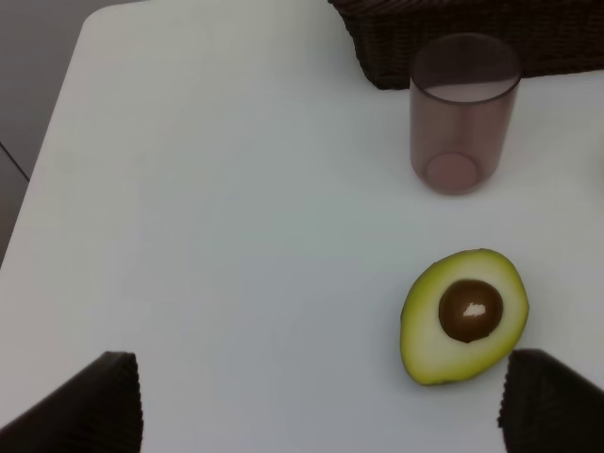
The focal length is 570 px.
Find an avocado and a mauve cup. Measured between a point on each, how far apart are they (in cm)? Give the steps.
Avocado: at (464, 315), depth ≈ 29.0 cm
Mauve cup: at (464, 73), depth ≈ 32.6 cm
Offset across the image ≈ 13.2 cm
Depth offset = 32.6 - 29.0 = 3.6 cm
Total distance = √(offset across the image² + depth offset²) = √(13.2² + 3.6²) = 13.7 cm
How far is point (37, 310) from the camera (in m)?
0.370
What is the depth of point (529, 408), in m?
0.101
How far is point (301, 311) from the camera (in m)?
0.349
